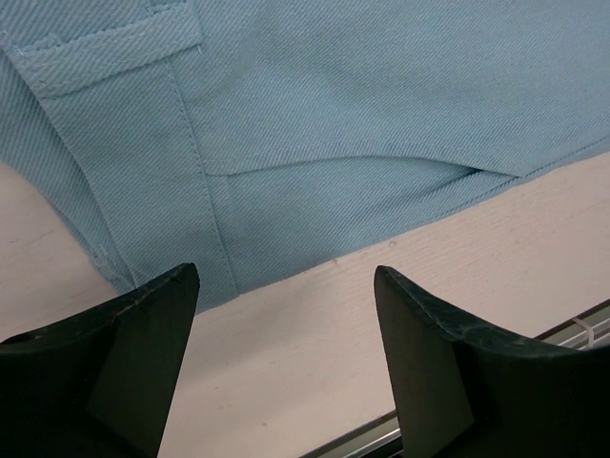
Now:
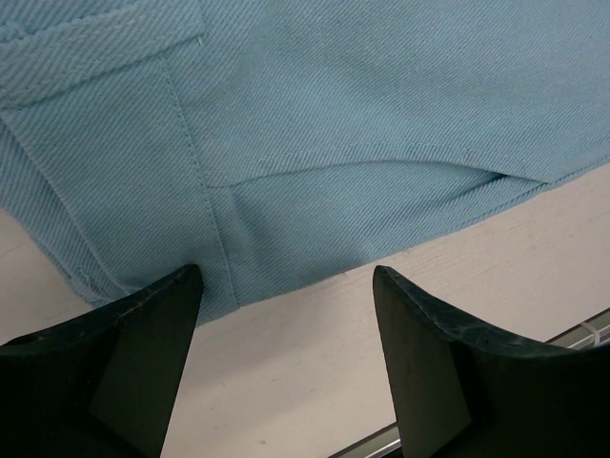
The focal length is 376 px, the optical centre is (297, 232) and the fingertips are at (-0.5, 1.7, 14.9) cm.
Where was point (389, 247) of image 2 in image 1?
[374, 235]
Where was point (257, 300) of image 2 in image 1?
[256, 287]
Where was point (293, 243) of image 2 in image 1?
[285, 229]
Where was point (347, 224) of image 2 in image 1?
[335, 214]
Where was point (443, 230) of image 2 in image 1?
[423, 219]
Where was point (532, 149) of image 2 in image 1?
[501, 145]
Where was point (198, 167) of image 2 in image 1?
[198, 156]
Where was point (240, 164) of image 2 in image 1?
[236, 156]
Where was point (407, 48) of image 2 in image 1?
[380, 57]
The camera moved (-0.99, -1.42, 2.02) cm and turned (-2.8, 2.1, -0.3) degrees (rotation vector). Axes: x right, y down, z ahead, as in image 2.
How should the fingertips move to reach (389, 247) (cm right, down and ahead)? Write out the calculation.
Same point in image 1: (374, 235)
Lens distortion: small
Without the rotation = (374, 235) rotated by (2.8, -2.1, 0.3) degrees = (360, 217)
Disparity in y = 217 - 247 = -30 px
Pixels from centre = 217 - 232 = -15 px
Depth = (focal length · move down - pixels from centre · move ahead) / disparity = (376 · (-1.42) - (-15) · 2.02) / (-30) = (-533.92 - (-30.3)) / (-30) = -503.62 / (-30) = 16.8 cm
Right of the camera = (x - centre x) · depth / focal length = (389 - 297) · 16.8 / 376 = 4.1 cm
Down from the camera = (y - centre y) · depth / focal length = (247 - 232) · 16.8 / 376 = 0.7 cm
From the fingertips = (right, down, depth) - fingertips = (4.1, 0.7, 16.8) - (-0.5, 1.7, 14.9) = (4.6, -1.0, 1.9) cm
If I closed now, would that point be between the fingertips? no
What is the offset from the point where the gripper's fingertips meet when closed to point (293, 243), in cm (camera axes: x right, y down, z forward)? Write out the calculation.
Same point in image 1: (285, 229)
Lens distortion: small
Without the rotation = (285, 229) rotated by (2.8, -2.1, 0.3) degrees = (271, 210)
Disparity in y = 210 - 243 = -33 px
Pixels from centre = 210 - 232 = -22 px
Depth = (focal length · move down - pixels from centre · move ahead) / disparity = (376 · (-1.42) - (-22) · 2.02) / (-33) = (-533.92 - (-44.44)) / (-33) = -489.48 / (-33) = 14.8 cm
Right of the camera = (x - centre x) · depth / focal length = (293 - 297) · 14.8 / 376 = -0.2 cm
Down from the camera = (y - centre y) · depth / focal length = (243 - 232) · 14.8 / 376 = 0.4 cm
From the fingertips = (right, down, depth) - fingertips = (-0.2, 0.4, 14.8) - (-0.5, 1.7, 14.9) = (0.3, -1.3, -0.1) cm
If I closed now, would that point be between the fingertips? maybe
